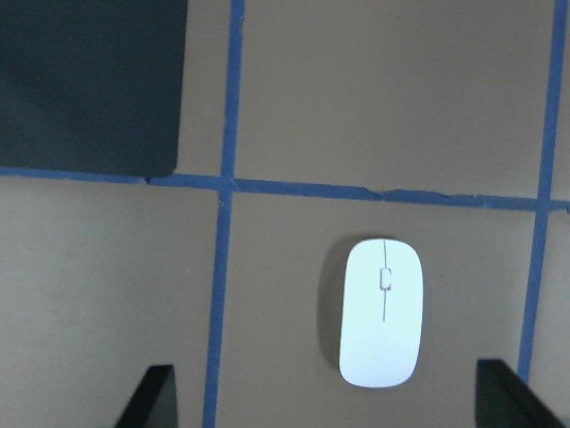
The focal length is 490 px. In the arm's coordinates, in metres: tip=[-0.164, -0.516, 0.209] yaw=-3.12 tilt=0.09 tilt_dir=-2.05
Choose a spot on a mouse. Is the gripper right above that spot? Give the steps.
Mouse: pixel (384, 272)
Where the gripper would land: (293, 267)
Offset right in the picture ≈ 0.063 m
Offset up in the picture ≈ -0.001 m
Picture right, in the arm's axes = (cos(yaw), sin(yaw)) = (cos(-3.12), sin(-3.12)) = (-1.000, -0.022)
Picture up, in the arm's axes = (-sin(yaw), cos(yaw)) = (0.022, -1.000)
Move = offset right · picture right + offset up · picture up = 0.063 · (-1.000, -0.022) + (-0.001) · (0.022, -1.000) = (-0.063, 0.000) m
Goal = tip + move = (-0.164, -0.516) + (-0.063, 0.000) = (-0.227, -0.516) m
Length of the move = √((-0.063)² + 0.000²) = 0.063 m
Lined up (within 0.02 m)? 0.063 ≥ 0.02, so no
